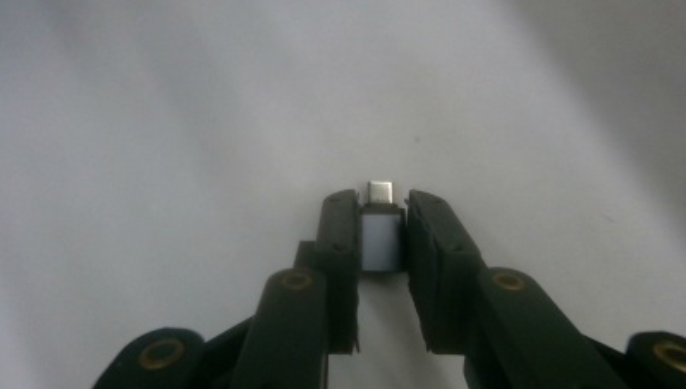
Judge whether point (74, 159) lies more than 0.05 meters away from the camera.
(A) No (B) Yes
(B)

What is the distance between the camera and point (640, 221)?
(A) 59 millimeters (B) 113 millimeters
(B)

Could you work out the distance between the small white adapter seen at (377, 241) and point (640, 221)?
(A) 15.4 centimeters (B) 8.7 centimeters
(B)

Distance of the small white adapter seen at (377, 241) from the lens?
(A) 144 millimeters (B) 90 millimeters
(B)

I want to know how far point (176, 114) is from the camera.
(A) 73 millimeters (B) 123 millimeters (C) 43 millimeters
(B)

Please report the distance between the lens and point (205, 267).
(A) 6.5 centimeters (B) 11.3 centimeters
(B)

